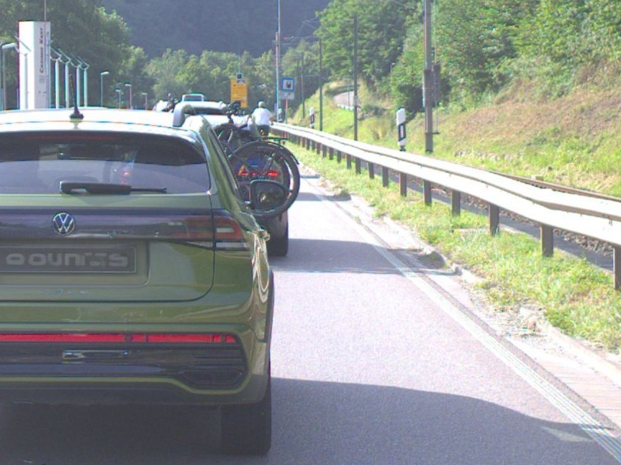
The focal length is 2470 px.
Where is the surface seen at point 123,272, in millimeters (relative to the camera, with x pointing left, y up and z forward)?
(730, -155, 9629)

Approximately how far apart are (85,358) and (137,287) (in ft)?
1.12

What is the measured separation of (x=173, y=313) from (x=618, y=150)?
60233 mm

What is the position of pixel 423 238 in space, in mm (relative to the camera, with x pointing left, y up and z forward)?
(-1311, -64, 28787)

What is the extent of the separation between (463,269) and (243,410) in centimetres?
1418

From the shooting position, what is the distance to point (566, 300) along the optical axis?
18008 millimetres

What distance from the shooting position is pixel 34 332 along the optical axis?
951cm

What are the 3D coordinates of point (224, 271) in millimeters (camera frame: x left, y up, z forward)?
(335, -150, 9664)

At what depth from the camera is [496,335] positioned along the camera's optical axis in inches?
667

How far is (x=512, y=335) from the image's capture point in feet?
55.8

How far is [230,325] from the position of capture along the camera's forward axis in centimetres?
976

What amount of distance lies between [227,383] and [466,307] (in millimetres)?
9637

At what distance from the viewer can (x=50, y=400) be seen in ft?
31.1

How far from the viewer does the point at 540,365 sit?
48.6ft

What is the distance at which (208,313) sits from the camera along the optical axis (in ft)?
31.5

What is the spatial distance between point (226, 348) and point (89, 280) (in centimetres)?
60

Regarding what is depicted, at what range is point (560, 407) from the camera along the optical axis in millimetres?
12687

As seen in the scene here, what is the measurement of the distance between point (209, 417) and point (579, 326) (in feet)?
24.1
